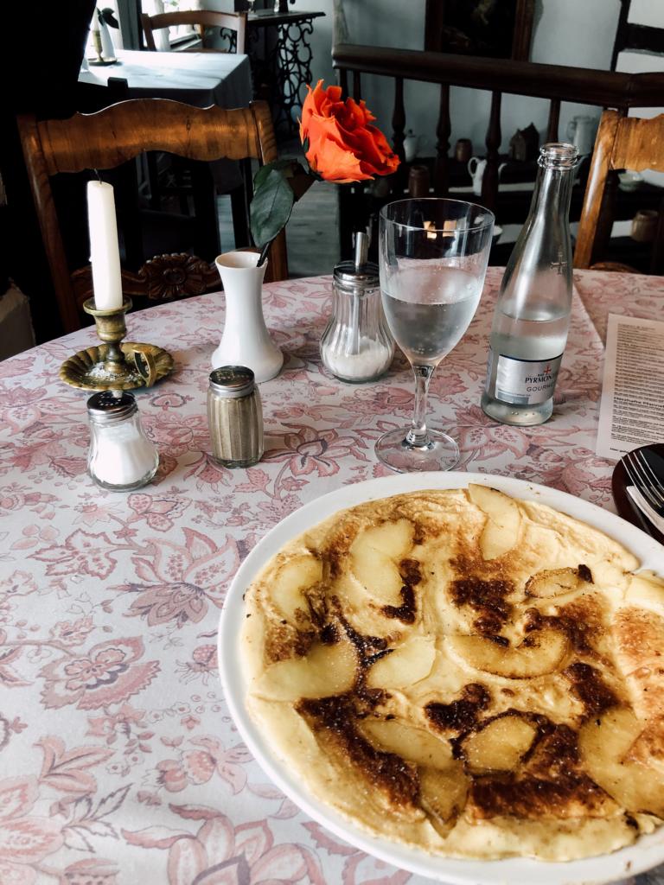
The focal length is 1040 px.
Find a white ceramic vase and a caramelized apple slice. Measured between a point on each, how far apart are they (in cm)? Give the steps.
White ceramic vase: at (245, 318), depth ≈ 82.4 cm
Caramelized apple slice: at (513, 658), depth ≈ 58.3 cm
Difference in the image plane ≈ 27.7 cm
Depth difference = 82.4 - 58.3 = 24.1 cm
Straight-line distance = sqrt(difference in the image plane^2 + depth difference^2) = sqrt(27.7^2 + 24.1^2) = 36.7 cm
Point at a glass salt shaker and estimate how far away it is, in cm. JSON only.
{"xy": [356, 322], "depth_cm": 82.1}
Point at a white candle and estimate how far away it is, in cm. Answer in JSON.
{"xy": [104, 246], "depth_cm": 78.3}
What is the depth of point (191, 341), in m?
0.91
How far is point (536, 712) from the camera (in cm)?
55.8
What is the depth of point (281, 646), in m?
0.58
